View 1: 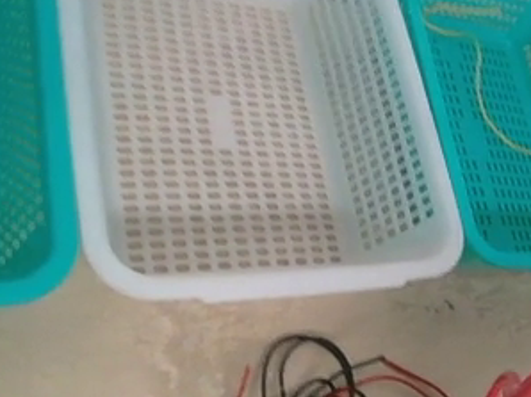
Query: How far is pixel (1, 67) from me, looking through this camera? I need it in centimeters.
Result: 49.7 centimeters.
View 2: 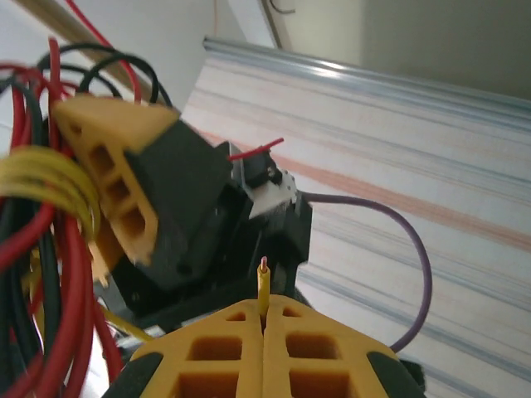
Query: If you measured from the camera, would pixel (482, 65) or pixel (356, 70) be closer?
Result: It looks like pixel (356, 70) is nearer.
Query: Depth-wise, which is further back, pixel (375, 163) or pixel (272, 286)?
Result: Pixel (375, 163), I'd say.
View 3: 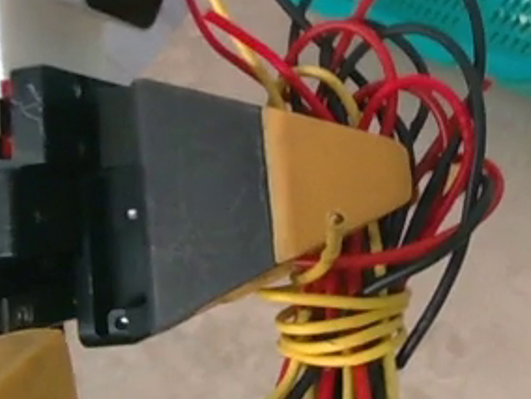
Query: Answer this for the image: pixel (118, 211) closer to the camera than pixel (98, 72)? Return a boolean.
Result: True
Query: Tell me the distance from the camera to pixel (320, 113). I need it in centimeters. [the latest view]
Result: Somewhere near 18.8 centimeters.
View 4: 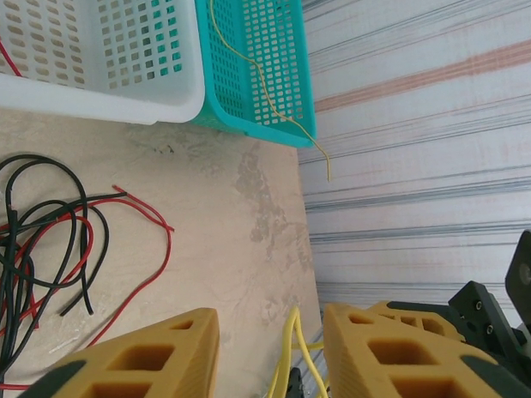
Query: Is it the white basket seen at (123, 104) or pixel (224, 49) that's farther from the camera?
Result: That's pixel (224, 49).
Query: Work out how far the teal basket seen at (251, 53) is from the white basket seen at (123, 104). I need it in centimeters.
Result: Just about 38.1 centimeters.
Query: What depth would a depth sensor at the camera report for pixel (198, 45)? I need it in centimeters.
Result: About 29.2 centimeters from the camera.
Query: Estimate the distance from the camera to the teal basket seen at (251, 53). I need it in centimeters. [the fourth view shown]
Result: Roughly 54.8 centimeters from the viewpoint.
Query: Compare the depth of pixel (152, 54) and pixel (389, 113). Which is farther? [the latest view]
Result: Pixel (389, 113) is further.
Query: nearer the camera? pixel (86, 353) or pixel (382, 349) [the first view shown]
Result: Pretty sure it's pixel (86, 353).
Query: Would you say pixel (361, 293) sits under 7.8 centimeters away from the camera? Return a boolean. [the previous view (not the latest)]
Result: False
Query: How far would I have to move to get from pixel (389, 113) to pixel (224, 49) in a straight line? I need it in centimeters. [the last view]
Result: The distance is about 36.6 centimeters.
